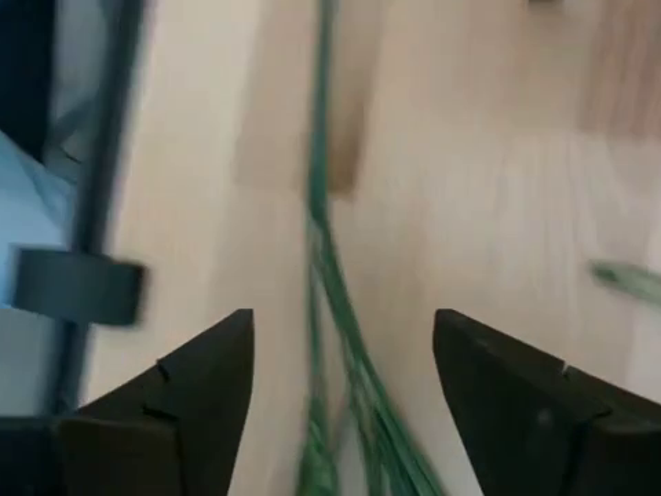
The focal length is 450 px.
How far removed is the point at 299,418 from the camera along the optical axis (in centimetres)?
16.5

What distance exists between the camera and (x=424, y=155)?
0.539 feet

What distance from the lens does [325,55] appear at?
0.564 feet

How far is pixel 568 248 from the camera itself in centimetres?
15.6

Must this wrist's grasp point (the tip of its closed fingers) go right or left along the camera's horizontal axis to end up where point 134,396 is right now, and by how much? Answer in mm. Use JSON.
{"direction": "left", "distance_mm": 31}

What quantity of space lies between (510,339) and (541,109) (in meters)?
0.103

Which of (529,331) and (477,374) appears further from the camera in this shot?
(529,331)

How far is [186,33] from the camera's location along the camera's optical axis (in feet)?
0.598

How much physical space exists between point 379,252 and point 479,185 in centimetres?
4.2

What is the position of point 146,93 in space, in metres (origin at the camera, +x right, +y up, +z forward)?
(-0.077, 0.065, 0.183)

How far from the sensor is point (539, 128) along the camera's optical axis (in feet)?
0.522

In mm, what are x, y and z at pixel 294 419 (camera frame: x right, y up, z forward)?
(-14, -64, 165)

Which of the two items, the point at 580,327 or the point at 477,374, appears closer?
the point at 477,374

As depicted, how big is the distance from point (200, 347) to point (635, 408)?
0.223 ft

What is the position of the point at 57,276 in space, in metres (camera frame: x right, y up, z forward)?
(-0.111, -0.011, 0.173)

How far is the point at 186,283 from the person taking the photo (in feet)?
0.575

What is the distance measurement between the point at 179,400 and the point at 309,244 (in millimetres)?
110

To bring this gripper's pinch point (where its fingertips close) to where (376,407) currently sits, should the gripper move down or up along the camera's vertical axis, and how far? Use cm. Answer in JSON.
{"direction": "down", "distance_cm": 3.8}

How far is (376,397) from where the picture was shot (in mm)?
162

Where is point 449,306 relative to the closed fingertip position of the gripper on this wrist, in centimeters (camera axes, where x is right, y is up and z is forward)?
(3.9, -0.2, 5.0)

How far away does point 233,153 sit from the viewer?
175 millimetres

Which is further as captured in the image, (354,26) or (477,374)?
(354,26)

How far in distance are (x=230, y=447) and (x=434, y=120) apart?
129 mm

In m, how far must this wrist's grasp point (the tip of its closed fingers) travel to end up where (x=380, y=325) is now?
0.056

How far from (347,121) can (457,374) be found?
106mm
